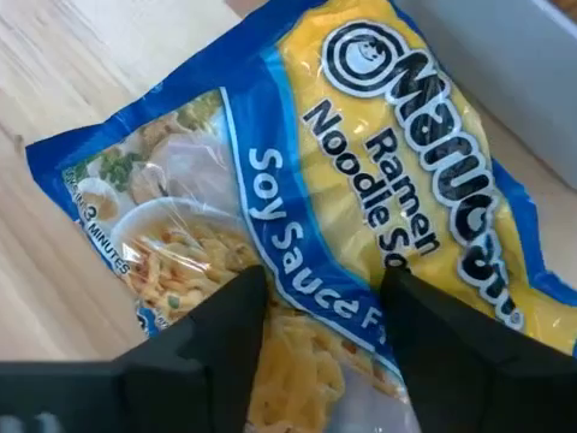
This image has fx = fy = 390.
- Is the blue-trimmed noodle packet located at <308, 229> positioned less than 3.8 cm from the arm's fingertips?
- Yes.
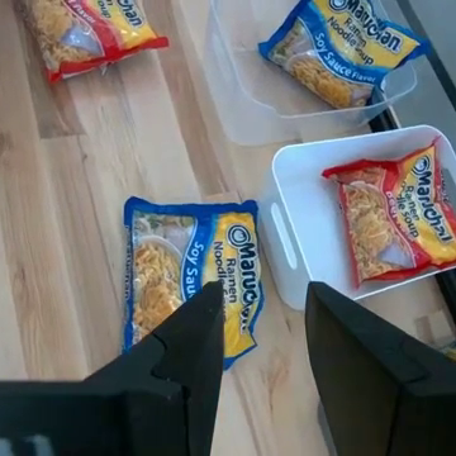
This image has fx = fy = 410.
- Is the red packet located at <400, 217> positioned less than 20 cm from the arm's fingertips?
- No.
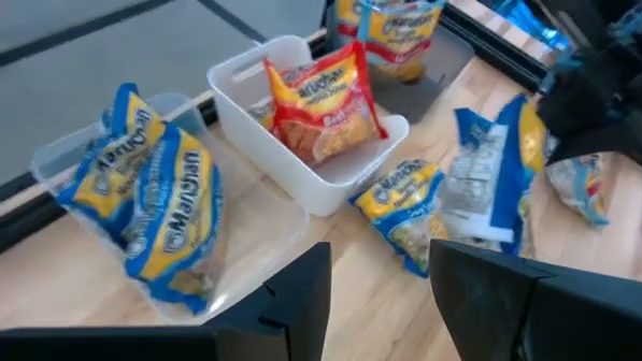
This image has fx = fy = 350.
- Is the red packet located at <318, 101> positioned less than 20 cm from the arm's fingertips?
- No.
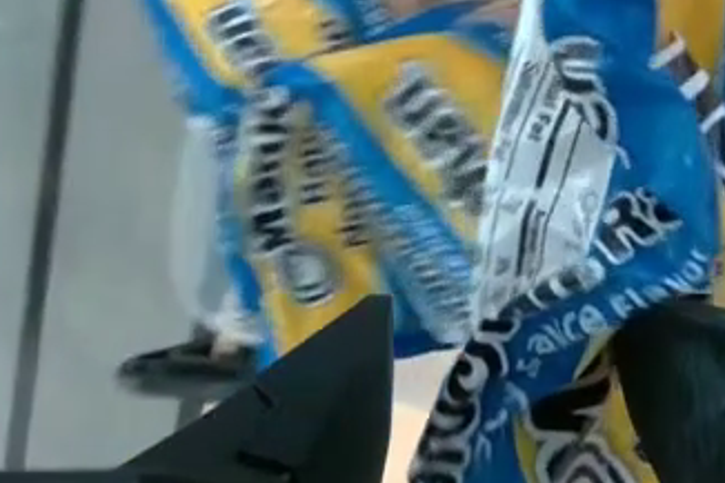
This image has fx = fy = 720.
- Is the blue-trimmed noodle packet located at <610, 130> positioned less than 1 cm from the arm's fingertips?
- No.
